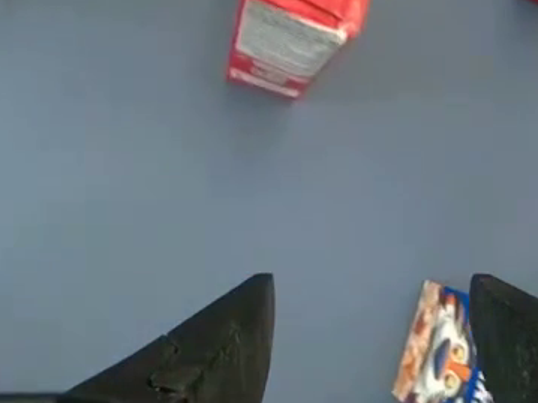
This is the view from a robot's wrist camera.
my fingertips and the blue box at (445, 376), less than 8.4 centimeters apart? no
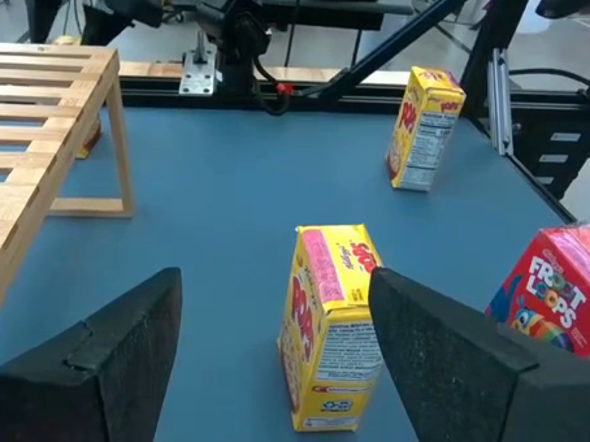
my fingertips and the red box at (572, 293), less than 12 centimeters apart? no
